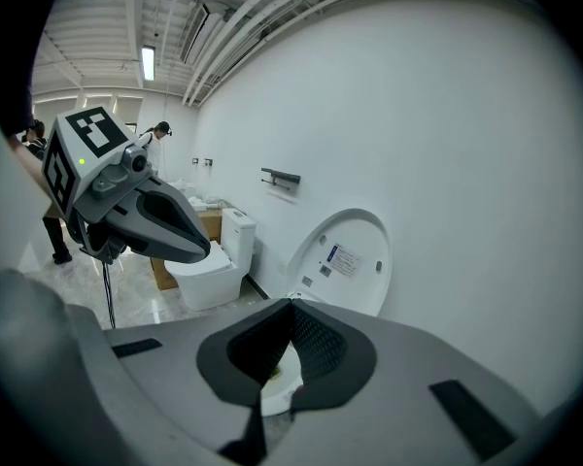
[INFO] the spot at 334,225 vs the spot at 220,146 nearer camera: The spot at 334,225
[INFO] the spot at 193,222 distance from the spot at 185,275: 90.9 cm
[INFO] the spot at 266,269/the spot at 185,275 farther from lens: The spot at 266,269
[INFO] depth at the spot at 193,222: 14.7 cm
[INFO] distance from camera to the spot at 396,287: 55.7 cm
